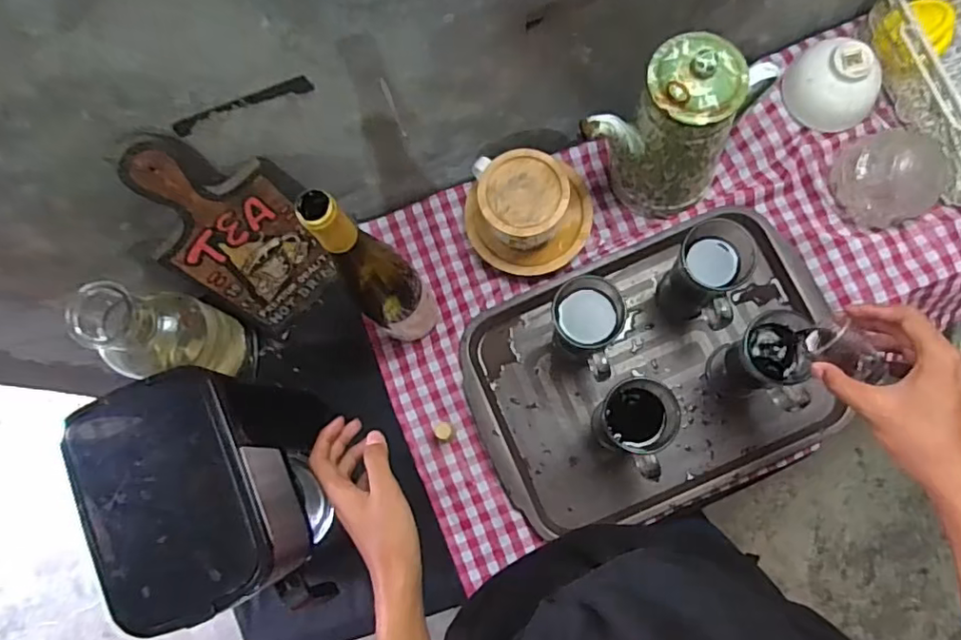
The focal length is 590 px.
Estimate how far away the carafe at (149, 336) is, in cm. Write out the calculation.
Endpoints: (65, 321), (255, 354)
True size ≈ 21.6 cm
Size in the image = √((255 − 65)² + (354 − 321)²) = 193 px
Distance from the camera = focal length × true size / size in the image = 590 × 21.6 / 193 = 66.0 cm
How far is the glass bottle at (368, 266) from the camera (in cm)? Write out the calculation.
Endpoints: (311, 190), (421, 340)
True size ≈ 18.7 cm
Size in the image = √((421 − 311)² + (340 − 190)²) = 186 px
Distance from the camera = focal length × true size / size in the image = 590 × 18.7 / 186 = 59.3 cm
